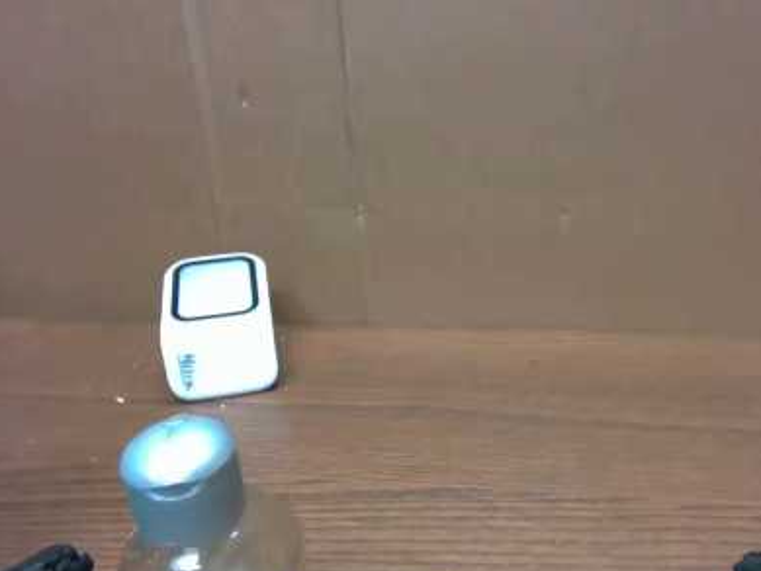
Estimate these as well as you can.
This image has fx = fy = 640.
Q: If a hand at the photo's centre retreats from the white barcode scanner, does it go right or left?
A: right
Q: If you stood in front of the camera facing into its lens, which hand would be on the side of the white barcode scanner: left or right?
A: right
